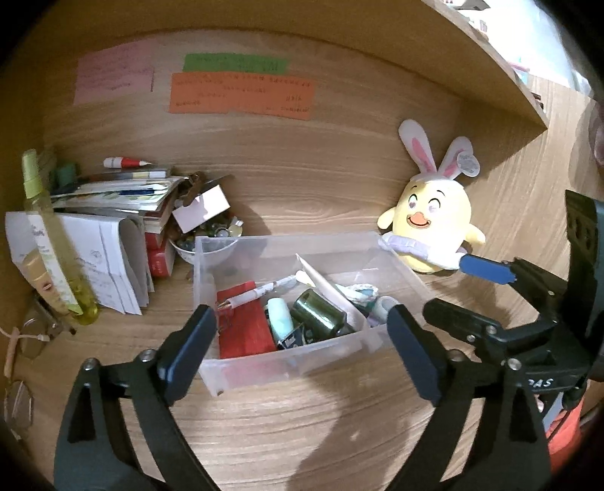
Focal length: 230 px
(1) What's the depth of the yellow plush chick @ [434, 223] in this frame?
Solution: Approximately 33.3 cm
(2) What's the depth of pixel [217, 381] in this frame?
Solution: Approximately 16.1 cm
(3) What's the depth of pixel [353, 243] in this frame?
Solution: Approximately 33.7 cm
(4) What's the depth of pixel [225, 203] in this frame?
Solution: Approximately 28.4 cm
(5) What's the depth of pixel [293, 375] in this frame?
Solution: Approximately 20.4 cm
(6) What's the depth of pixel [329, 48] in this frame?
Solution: Approximately 25.2 cm
